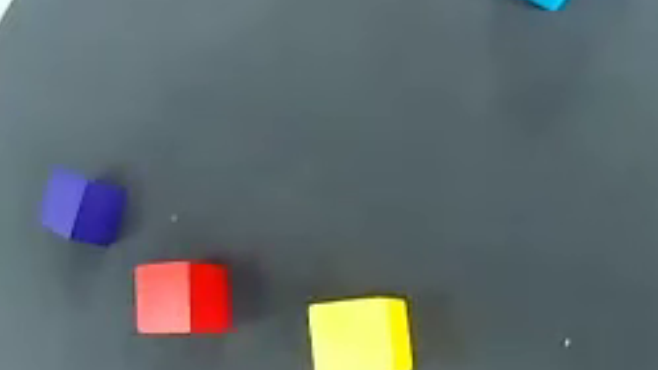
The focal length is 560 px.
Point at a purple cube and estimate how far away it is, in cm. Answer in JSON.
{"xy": [80, 207], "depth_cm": 24.3}
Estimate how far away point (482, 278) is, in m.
0.21
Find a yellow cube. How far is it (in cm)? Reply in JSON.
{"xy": [363, 339], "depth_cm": 19.3}
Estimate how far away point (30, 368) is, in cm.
27.3
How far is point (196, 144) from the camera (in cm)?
26.3
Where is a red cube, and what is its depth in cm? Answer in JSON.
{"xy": [181, 294], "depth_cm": 21.7}
